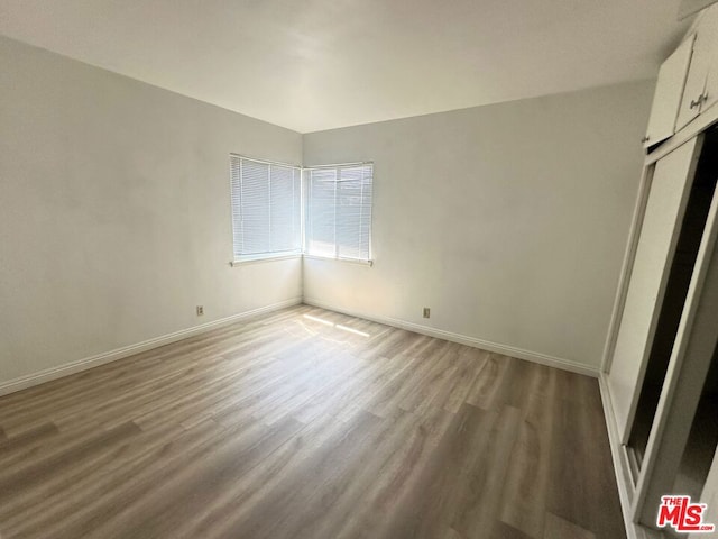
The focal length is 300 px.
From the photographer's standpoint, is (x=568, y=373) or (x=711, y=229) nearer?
(x=711, y=229)

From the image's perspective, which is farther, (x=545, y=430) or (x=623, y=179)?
(x=623, y=179)

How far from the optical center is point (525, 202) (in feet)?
9.25

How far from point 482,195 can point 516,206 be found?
329 mm

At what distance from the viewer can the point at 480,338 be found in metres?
3.23

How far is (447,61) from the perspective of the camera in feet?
6.95

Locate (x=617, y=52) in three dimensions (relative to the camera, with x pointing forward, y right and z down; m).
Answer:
(1.93, 1.66, -1.39)

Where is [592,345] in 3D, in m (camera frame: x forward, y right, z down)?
(2.67, 2.07, 0.67)

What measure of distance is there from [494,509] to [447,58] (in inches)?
106

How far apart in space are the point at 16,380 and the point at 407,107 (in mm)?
4005

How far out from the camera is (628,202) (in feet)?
7.84

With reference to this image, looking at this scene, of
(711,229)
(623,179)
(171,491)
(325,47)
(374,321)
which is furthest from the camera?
(374,321)

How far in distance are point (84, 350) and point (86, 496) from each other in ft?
5.12

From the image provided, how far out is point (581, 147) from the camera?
99.3 inches

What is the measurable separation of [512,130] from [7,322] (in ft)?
14.3

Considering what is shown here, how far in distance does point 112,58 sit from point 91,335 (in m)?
2.21

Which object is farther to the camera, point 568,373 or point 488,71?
point 568,373

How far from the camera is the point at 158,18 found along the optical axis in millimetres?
1744

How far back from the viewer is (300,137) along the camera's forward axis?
13.9 feet

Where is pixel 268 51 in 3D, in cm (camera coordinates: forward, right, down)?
(206, -62, -149)

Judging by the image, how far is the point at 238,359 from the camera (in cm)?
286

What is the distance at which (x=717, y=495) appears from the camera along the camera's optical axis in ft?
2.97

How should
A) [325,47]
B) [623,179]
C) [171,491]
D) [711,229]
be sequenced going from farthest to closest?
[623,179] > [325,47] > [171,491] > [711,229]
